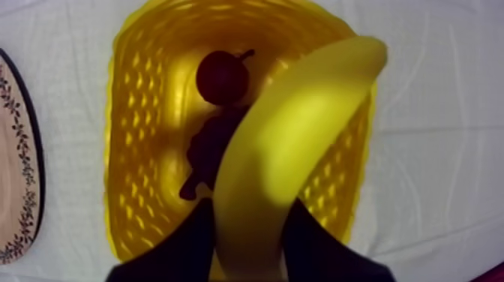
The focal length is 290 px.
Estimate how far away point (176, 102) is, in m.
0.26
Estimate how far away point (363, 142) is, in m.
0.20
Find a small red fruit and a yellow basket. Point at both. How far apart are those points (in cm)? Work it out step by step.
Small red fruit: at (223, 74), depth ≈ 24.6 cm
Yellow basket: at (120, 150), depth ≈ 17.5 cm
Gap across the image ≈ 8.7 cm
Depth gap = 24.6 - 17.5 = 7.1 cm
Distance = √(gap across the image² + depth gap²) = √(8.7² + 7.1²) = 11.2 cm
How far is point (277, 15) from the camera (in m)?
0.19
